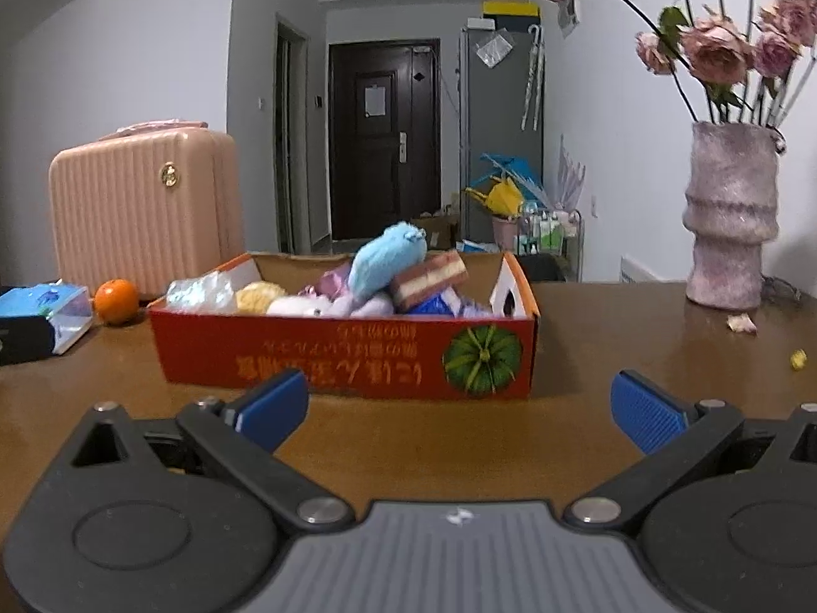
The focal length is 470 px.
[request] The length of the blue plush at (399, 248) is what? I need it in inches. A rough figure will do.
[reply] approx. 3 inches
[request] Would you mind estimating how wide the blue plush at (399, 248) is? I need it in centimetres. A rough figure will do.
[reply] approx. 4 centimetres
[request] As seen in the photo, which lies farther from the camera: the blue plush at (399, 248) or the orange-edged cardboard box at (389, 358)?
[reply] the blue plush
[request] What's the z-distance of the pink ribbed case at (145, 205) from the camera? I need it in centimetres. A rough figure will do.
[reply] approx. 51 centimetres
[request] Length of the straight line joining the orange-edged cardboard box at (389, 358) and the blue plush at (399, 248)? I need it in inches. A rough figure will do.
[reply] approx. 4 inches
